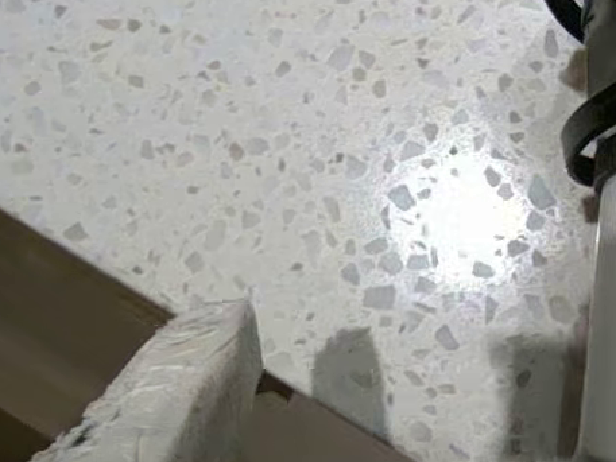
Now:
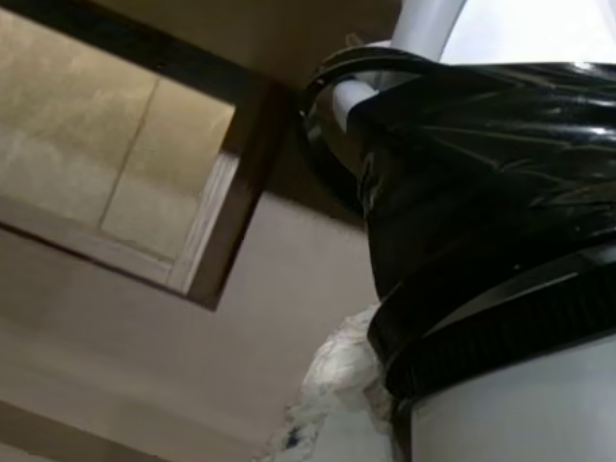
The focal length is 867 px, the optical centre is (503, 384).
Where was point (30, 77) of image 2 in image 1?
hidden
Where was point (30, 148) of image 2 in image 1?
hidden
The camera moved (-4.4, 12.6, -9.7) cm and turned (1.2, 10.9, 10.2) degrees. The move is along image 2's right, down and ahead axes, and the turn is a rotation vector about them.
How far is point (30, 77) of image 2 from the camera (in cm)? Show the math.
In image 1: hidden, so can't triangulate
Depth ≈ 77.2 cm
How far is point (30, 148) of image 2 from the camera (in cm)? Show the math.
In image 1: hidden, so can't triangulate
Depth ≈ 78.0 cm
